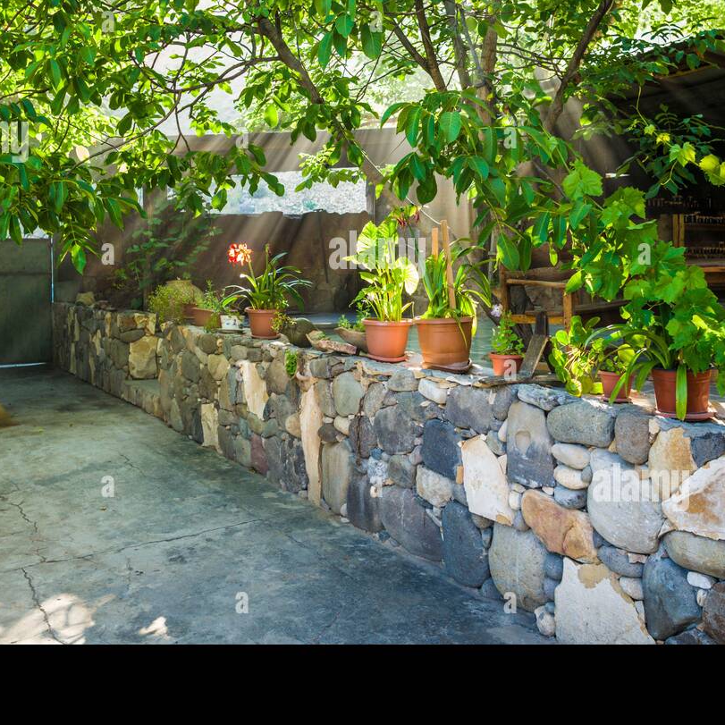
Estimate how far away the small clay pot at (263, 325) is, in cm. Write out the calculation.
Endpoints: (246, 315), (279, 315)
Physical size ~ 25.7 cm
Size in the image = 279 - 246 = 33 px
Focal length ~ 750 px
Distance = focal length * physical size / size in the image = 750 * 25.7 / 33 = 584.1 cm
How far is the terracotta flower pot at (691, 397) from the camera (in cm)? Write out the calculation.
Endpoints: (650, 375), (711, 375)
Physical size ~ 23.3 cm
Size in the image = 711 - 650 = 61 px
Distance = focal length * physical size / size in the image = 750 * 23.3 / 61 = 286.5 cm
